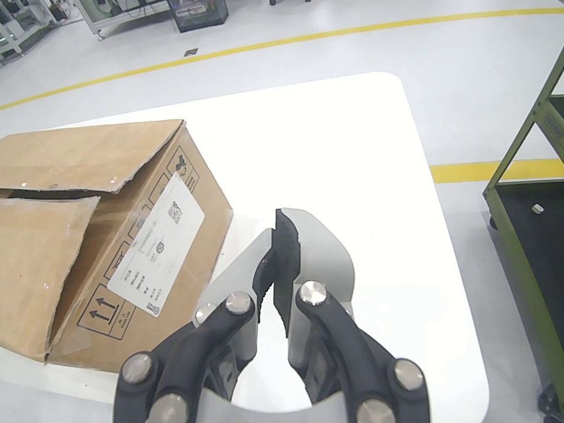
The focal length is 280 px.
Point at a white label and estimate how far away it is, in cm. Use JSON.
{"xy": [145, 275], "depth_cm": 26.4}
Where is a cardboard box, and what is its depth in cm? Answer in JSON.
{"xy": [76, 246], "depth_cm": 20.8}
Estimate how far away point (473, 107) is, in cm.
129.7
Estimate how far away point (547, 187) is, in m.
0.85
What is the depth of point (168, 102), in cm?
190.3
